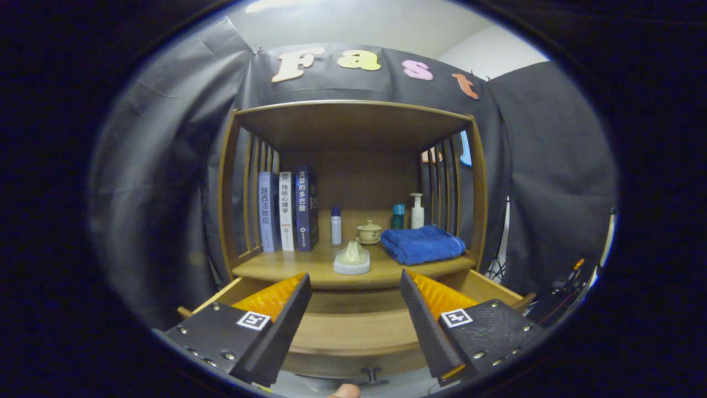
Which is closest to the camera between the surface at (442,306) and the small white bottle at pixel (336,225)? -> The surface at (442,306) is nearer the lens.
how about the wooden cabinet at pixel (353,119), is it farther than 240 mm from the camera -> Yes.
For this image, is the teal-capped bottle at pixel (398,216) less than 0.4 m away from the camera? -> No.
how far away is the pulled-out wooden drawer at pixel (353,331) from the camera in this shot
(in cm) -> The pulled-out wooden drawer at pixel (353,331) sits about 26.3 cm away.
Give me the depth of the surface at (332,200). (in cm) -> Roughly 64.7 cm.
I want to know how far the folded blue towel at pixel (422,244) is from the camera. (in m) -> I'd estimate 0.378 m.
